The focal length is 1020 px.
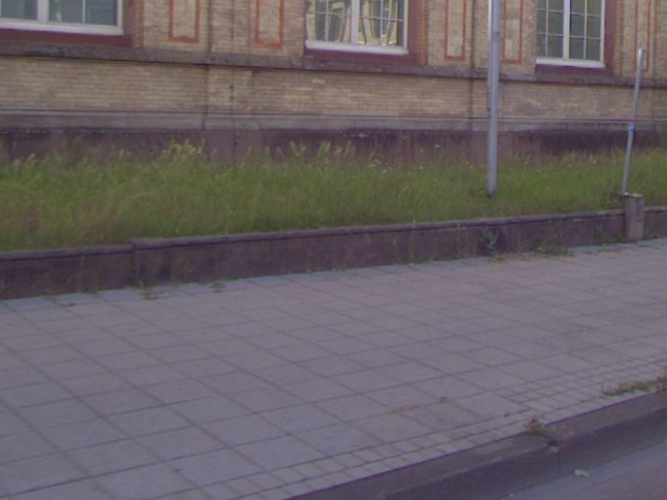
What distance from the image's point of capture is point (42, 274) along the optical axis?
6968 mm

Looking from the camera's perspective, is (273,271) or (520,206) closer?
(273,271)

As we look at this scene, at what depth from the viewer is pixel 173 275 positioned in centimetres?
742

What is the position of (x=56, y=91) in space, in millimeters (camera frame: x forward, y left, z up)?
(12763, 3417, 1900)

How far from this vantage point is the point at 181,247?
24.7ft

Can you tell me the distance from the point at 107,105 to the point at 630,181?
21.6 feet

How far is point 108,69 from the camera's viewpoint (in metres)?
13.1

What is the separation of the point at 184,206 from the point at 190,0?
6309 mm

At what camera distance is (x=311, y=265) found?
8.18 m

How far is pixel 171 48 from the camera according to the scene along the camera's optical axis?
13570mm

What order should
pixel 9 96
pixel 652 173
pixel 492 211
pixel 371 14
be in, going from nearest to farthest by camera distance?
pixel 492 211
pixel 652 173
pixel 9 96
pixel 371 14

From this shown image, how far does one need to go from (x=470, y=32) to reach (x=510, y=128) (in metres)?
1.72

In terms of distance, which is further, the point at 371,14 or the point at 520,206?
the point at 371,14

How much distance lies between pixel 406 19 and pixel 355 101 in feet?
6.14

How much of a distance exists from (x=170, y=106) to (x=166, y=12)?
1205 millimetres

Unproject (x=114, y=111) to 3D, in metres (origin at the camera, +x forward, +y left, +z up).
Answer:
(13.19, 2.78, 1.70)

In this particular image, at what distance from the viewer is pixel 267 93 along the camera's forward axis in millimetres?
14485

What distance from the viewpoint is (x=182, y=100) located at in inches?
542

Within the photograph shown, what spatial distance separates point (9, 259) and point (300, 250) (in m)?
2.25

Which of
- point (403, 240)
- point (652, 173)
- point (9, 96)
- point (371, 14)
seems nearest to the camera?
point (403, 240)

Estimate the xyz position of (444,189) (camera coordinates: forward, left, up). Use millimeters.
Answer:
(10247, -1129, 589)

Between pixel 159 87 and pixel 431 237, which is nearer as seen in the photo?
pixel 431 237

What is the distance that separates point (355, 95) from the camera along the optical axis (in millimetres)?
15381
